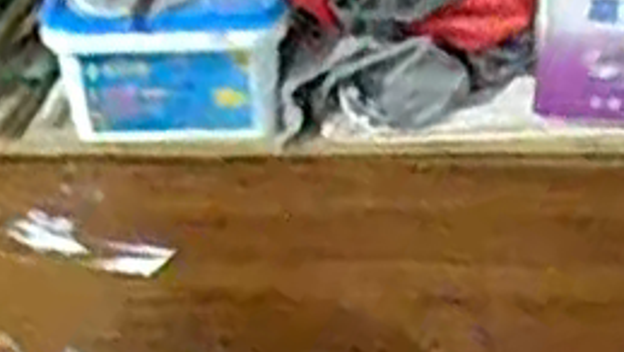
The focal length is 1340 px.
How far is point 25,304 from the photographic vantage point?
1.502 meters

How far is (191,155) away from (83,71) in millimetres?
139

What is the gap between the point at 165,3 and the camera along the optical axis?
1297 millimetres

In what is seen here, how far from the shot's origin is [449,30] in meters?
1.298

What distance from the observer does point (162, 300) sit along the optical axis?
1492 mm

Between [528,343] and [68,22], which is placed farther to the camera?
[528,343]

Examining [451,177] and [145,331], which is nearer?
[451,177]

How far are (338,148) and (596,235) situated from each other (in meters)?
0.285

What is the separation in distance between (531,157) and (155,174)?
0.385 metres

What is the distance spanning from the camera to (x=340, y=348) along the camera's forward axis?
5.020ft

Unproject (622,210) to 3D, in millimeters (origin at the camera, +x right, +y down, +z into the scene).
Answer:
(318, 36, 1362)

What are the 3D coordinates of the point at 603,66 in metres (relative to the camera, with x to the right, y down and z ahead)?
(0.279, -0.105, 1.274)

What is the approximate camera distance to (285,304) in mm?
1492

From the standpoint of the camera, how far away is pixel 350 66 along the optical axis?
132.4 centimetres

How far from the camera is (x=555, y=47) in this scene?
4.186 ft

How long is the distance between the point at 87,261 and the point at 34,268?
62 mm

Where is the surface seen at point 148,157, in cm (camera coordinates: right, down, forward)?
(-16.7, -1.8, 137.6)

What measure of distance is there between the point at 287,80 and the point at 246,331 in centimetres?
32.5

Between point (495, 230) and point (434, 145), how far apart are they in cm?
11.7

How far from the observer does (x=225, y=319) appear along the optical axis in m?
1.502
